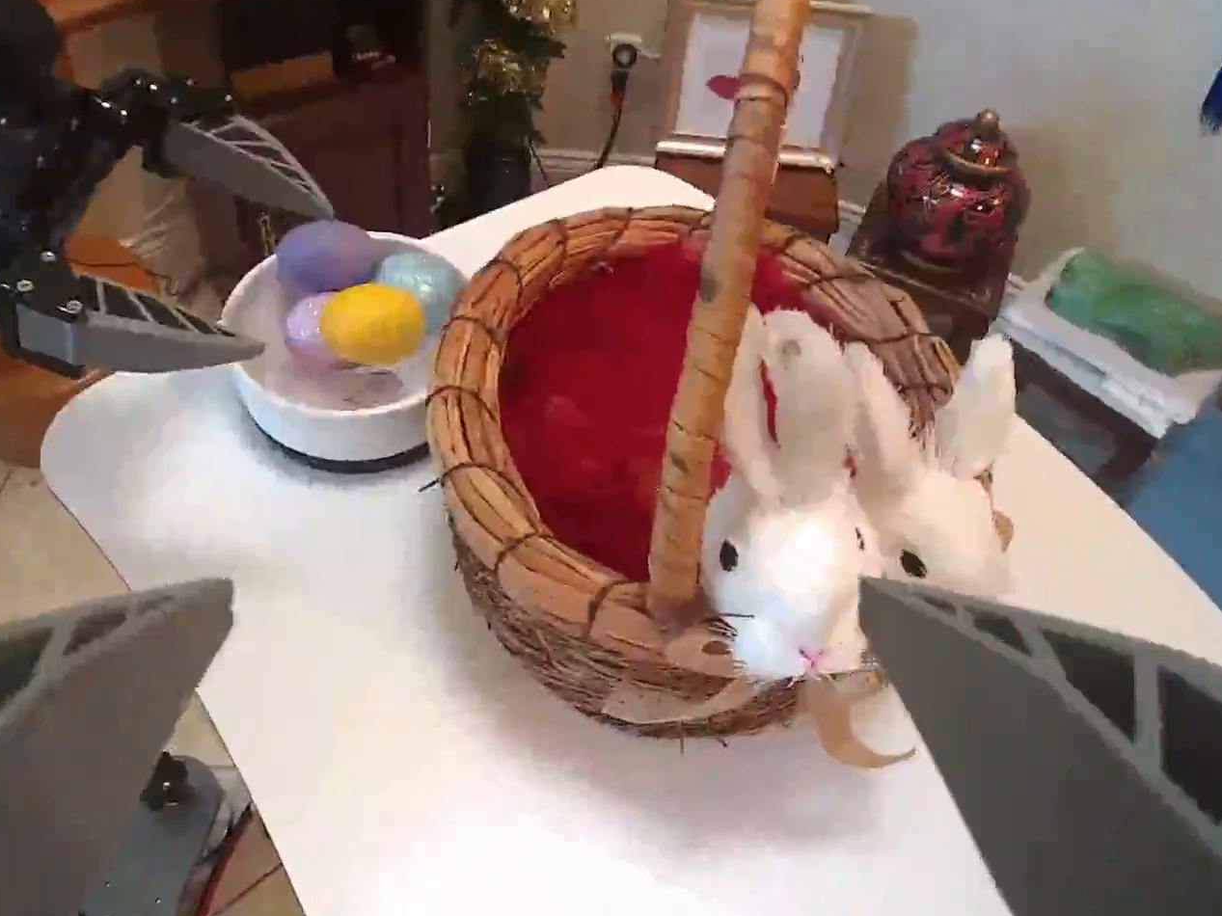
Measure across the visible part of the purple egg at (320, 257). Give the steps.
Actual size ≈ 6.1 cm
Opposite edges: (276, 267), (387, 243)
Apparent size = √((387 - 276)² + (267 - 243)²) = 114 px
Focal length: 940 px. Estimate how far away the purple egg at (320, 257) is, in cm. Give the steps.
Depth = focal length · actual size / apparent size = 940 · 6.1 / 114 = 50.3 cm
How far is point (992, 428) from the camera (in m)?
0.292
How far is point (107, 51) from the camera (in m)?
1.344
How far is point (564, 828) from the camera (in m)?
0.363
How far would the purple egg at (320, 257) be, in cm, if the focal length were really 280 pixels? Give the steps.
Depth = focal length · actual size / apparent size = 280 · 6.1 / 114 = 15.0 cm
